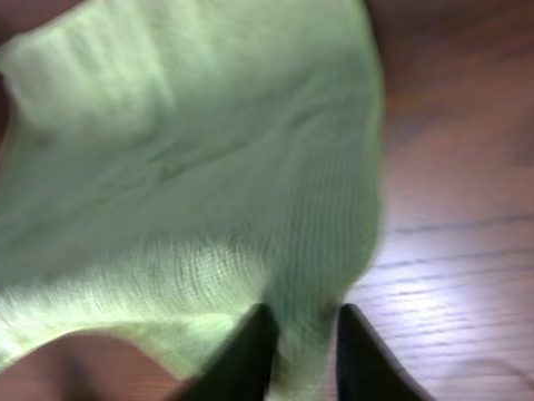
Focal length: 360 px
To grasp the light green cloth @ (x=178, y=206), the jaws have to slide left.
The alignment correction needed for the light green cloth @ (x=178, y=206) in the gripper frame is 0.07 m to the left and 0.02 m down.
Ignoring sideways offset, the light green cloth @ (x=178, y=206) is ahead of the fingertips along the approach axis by 0.12 m.
